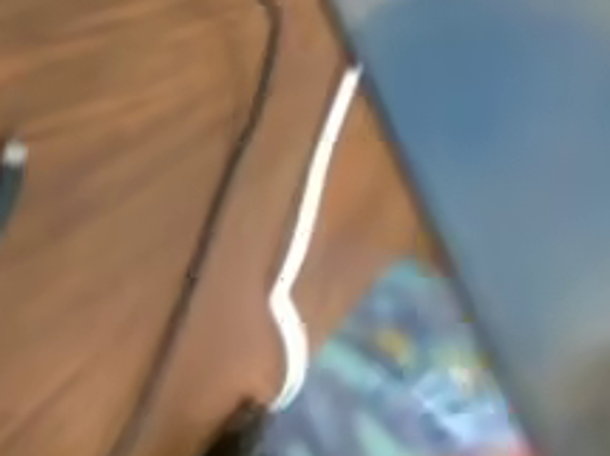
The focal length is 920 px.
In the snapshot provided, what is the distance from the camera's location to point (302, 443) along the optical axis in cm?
117.9

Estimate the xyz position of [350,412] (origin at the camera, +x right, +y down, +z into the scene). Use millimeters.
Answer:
(58, 235, 1189)

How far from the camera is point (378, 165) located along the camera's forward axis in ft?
2.51

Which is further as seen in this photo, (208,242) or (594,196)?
(208,242)

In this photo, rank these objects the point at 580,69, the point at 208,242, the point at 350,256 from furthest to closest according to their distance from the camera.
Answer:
the point at 350,256
the point at 208,242
the point at 580,69

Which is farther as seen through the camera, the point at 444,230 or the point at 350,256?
the point at 350,256

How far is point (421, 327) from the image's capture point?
1153 mm

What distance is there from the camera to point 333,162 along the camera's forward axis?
25.19 inches

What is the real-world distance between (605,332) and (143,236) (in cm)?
24.9

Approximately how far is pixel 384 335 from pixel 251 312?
58.2 centimetres

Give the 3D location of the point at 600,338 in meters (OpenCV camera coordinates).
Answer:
(0.064, 0.024, 0.202)

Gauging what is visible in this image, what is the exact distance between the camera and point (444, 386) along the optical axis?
116.4cm

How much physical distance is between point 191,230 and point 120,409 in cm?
10.0

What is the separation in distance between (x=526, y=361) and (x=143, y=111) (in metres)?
0.20

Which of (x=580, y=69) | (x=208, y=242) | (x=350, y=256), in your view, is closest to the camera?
(x=580, y=69)

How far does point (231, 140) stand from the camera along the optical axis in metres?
0.45

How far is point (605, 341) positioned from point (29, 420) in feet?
0.86

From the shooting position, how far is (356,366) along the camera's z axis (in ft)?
3.95

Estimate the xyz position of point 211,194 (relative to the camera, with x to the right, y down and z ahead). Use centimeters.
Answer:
(-4.7, -1.7, 46.2)

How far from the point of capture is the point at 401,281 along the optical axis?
1.13m

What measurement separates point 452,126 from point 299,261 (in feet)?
1.53

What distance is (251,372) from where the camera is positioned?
686 mm
